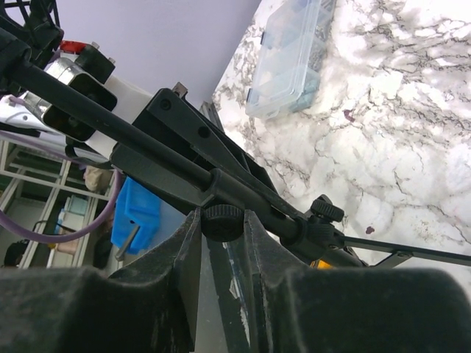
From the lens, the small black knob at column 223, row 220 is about 13.7 centimeters away.
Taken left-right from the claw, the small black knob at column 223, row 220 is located 0.1 centimeters left.
